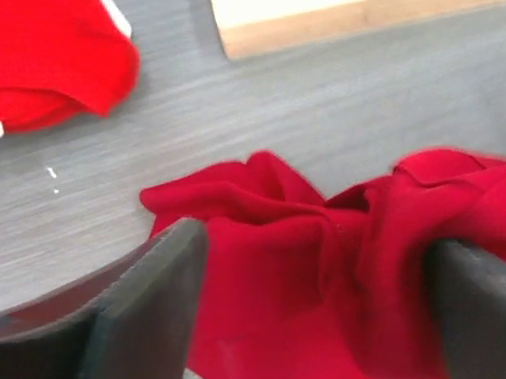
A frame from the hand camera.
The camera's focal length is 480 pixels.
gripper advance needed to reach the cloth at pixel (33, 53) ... 17.6 cm.
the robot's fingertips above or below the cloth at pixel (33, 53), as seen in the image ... Below.
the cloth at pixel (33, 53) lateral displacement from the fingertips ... Left 18.2 cm.
